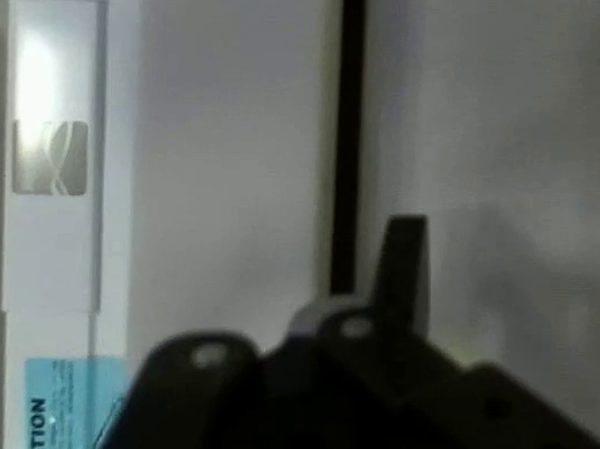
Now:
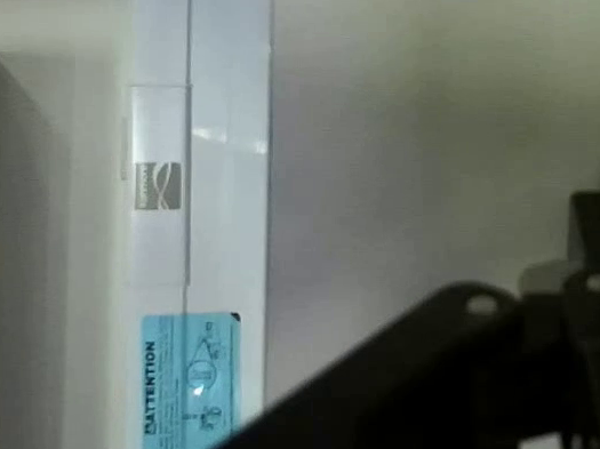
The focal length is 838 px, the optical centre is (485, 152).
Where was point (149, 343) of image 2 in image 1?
[36, 400]
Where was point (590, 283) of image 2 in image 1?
on the gripper
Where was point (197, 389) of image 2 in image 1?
out of view
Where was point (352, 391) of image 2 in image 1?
on the gripper
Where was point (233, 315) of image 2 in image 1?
hidden
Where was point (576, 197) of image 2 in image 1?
moved
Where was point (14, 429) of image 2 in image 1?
out of view
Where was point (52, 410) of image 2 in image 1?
hidden
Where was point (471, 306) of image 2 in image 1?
on the gripper
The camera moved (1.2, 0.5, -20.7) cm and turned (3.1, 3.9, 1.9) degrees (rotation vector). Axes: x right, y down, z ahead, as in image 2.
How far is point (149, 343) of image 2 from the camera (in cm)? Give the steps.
Same point in image 1: (36, 400)
Lens distortion: small
With the camera's turn undone = (36, 400) rotated by (-3.1, -3.9, -1.9) degrees = (-40, 478)
Parallax in x = -40 - 149 = -189 px
Pixels from centre = -40 - 485 = -525 px
Depth = (focal length * move right - pixels from centre * move ahead) / parallax = (838 * 1.2 - (-525) * (-20.7)) / (-189) = (1005.6 - 10867.5) / (-189) = -9861.9 / (-189) = 52.2 cm
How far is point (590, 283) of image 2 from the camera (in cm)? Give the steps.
Same point in image 1: it moves with the camera, so can't triangulate
Depth by eye: about 12.8 cm
